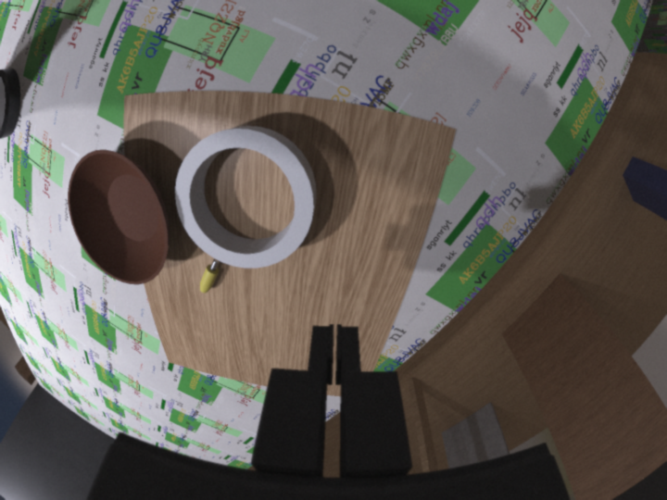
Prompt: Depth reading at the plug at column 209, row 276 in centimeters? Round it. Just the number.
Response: 22

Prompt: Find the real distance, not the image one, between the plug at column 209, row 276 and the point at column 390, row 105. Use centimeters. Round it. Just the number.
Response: 19

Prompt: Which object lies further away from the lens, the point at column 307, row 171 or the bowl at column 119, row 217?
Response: bowl at column 119, row 217

